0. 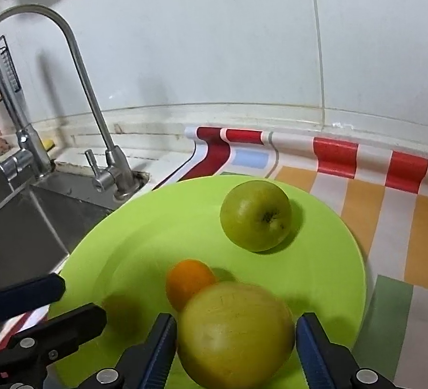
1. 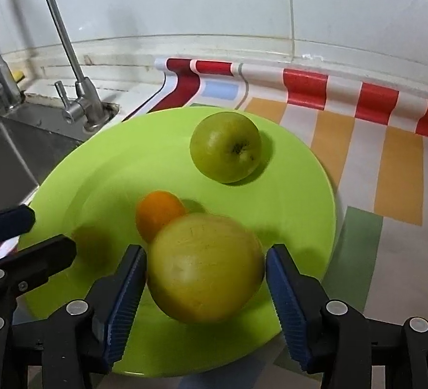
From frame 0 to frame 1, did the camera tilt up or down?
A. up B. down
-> B
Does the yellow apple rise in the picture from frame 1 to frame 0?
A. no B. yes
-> A
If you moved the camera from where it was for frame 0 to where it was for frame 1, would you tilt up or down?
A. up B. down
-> B
